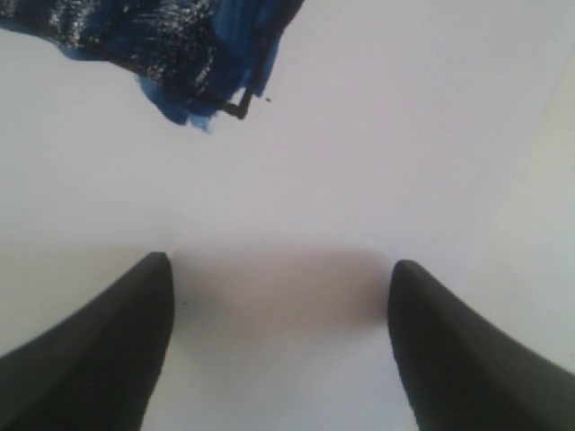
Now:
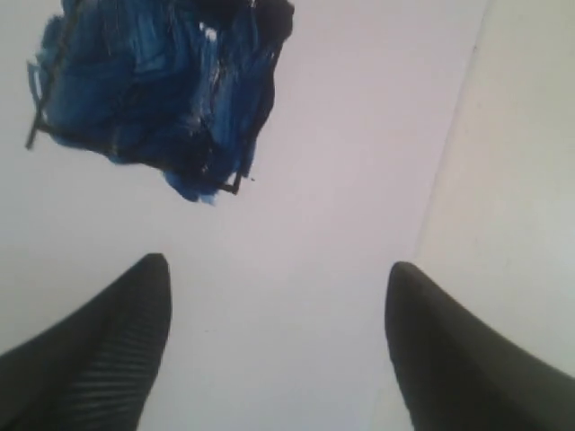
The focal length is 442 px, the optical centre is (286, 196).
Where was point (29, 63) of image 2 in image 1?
out of view
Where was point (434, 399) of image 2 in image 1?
on the gripper
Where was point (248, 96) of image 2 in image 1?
out of view
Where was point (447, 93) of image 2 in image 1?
out of view
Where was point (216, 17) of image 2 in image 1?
out of view
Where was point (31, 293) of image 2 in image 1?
out of view
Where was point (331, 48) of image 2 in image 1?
out of view
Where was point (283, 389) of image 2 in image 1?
[310, 359]
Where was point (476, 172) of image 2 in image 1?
out of view
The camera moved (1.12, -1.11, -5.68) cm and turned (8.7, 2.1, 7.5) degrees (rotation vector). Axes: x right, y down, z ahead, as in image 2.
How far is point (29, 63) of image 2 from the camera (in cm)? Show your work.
Same point in image 1: out of view, so can't triangulate
Depth by eye ≈ 18.4 cm
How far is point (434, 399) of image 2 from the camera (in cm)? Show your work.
Same point in image 1: it moves with the camera, so can't triangulate
Depth by eye ≈ 9.0 cm
